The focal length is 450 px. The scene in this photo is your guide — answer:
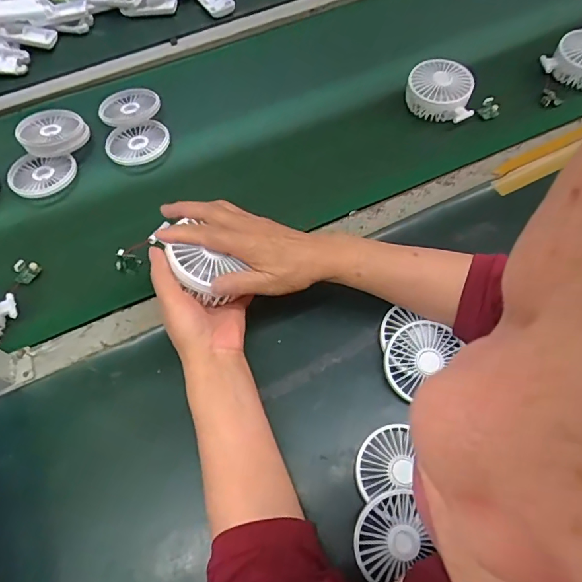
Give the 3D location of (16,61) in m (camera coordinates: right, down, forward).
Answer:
(-0.439, -0.366, 0.721)

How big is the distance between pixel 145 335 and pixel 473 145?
50.1cm

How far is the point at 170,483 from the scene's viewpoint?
471mm

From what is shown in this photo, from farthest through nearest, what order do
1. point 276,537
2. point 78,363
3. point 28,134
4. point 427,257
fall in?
1. point 28,134
2. point 78,363
3. point 427,257
4. point 276,537

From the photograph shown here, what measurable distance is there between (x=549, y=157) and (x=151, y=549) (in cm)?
64.6

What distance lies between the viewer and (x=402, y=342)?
0.48 meters

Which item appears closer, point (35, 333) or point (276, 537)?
point (276, 537)

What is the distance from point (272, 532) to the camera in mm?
357

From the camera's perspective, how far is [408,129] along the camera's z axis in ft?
2.12

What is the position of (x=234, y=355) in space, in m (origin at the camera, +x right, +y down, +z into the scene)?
(-0.050, 0.058, 0.409)

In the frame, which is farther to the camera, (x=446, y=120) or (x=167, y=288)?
(x=446, y=120)

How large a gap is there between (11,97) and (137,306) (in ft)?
1.49

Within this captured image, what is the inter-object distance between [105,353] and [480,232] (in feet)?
1.52

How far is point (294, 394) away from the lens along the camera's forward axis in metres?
0.48

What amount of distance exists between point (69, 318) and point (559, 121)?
0.70 metres

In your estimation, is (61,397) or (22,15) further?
(22,15)

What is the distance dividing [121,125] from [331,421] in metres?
0.50

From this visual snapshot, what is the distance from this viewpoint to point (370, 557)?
407 millimetres

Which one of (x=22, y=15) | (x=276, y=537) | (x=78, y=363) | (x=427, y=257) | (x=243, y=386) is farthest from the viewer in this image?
(x=22, y=15)

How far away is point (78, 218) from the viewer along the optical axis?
1.971 feet

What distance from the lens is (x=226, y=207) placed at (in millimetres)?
449

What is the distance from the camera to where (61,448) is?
472mm

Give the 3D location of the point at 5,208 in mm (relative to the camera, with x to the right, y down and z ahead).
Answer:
(-378, -109, 598)
